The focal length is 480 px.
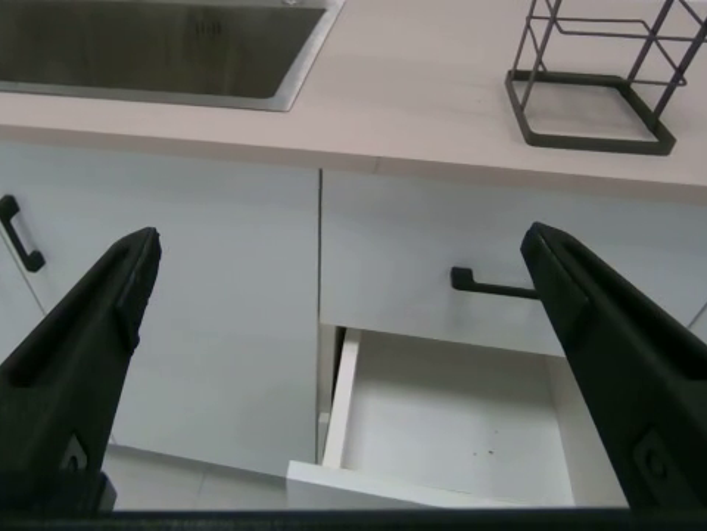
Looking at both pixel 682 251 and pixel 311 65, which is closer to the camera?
pixel 682 251

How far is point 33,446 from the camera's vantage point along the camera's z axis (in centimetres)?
6.4

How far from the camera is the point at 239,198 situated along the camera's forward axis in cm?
44.7

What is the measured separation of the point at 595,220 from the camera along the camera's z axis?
42.9 cm

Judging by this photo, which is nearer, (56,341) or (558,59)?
(56,341)

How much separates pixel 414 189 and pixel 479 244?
0.280 ft

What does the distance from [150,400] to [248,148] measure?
48.5cm

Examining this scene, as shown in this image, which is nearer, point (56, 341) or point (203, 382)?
point (56, 341)

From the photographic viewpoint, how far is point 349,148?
0.398 m

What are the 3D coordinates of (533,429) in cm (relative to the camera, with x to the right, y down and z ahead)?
(23.9, 22.0, 66.3)

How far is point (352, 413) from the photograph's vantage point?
2.160 feet

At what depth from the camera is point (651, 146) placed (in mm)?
412

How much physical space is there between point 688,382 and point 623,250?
1.341 feet

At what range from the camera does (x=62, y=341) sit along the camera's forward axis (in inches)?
3.35

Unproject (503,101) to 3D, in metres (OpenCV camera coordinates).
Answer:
(0.144, -0.161, 0.486)

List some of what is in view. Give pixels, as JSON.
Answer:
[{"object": "rack", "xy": [607, 74]}]

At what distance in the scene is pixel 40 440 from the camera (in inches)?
2.59

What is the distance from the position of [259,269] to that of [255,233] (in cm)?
4.7
